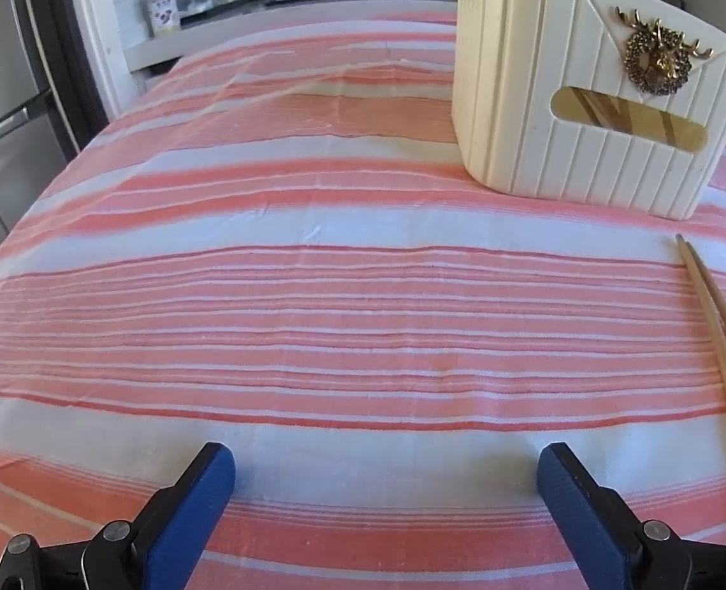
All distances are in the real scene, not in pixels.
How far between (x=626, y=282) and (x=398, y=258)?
105 mm

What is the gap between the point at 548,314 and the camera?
14.0cm

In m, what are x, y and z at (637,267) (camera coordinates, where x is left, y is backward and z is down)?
(-0.129, -0.154, -0.017)

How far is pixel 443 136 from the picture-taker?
0.24 meters

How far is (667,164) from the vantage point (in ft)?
0.51

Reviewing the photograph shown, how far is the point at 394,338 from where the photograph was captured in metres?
0.14

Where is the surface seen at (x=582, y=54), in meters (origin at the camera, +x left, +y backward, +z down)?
(-0.092, -0.128, -0.109)

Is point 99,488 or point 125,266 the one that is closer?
point 99,488

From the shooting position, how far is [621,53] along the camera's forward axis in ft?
0.40

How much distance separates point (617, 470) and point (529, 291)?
3.04 inches

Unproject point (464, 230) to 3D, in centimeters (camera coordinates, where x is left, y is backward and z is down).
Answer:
(-4.5, -17.1, -2.9)

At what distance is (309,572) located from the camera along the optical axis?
8.7cm

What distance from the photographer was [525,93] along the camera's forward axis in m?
0.15

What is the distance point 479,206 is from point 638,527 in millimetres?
155

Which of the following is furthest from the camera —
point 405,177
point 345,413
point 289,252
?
point 405,177

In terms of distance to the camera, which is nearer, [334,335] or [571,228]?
[334,335]

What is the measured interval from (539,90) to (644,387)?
133 millimetres

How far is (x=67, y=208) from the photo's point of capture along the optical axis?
23.1cm

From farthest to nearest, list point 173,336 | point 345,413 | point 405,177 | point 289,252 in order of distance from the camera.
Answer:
point 405,177, point 289,252, point 173,336, point 345,413

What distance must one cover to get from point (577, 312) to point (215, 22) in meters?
0.67

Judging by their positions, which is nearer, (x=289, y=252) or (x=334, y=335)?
(x=334, y=335)

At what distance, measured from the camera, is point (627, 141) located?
0.15 metres

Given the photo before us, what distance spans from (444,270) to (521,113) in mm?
85
